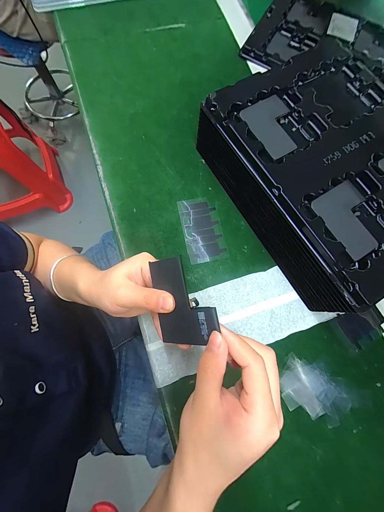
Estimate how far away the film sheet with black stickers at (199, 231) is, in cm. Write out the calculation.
Endpoints: (192, 199), (210, 261)
True span ≈ 9.1 cm
Span in pixels = sqrt((210 - 192)^2 + (261 - 199)^2) = 65 px
Focal length ≈ 210 px
Distance from the camera = focal length * true span / span in pixels = 210 * 9.1 / 65 = 29.4 cm
